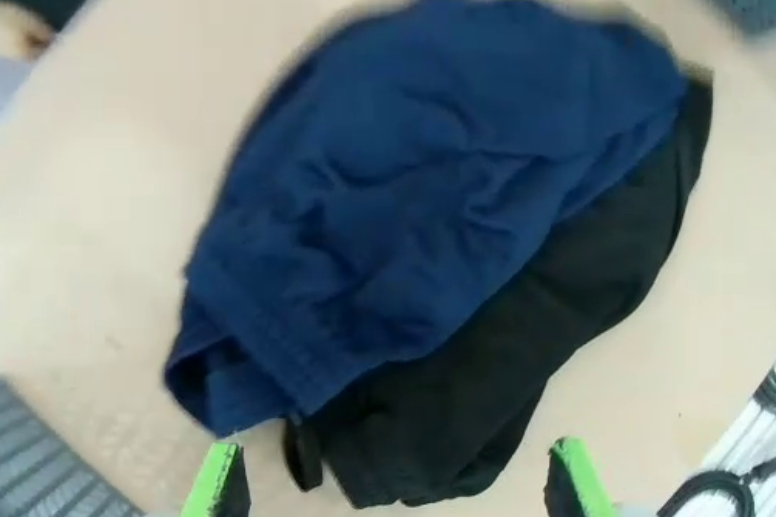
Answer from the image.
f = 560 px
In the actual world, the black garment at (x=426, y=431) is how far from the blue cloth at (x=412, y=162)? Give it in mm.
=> They're about 155 mm apart.
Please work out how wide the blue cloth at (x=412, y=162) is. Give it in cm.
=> Something like 18.1 cm.
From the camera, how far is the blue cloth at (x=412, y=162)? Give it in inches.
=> I'd say 12.1 in.
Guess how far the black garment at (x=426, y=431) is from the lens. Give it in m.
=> I'd say 0.321 m.
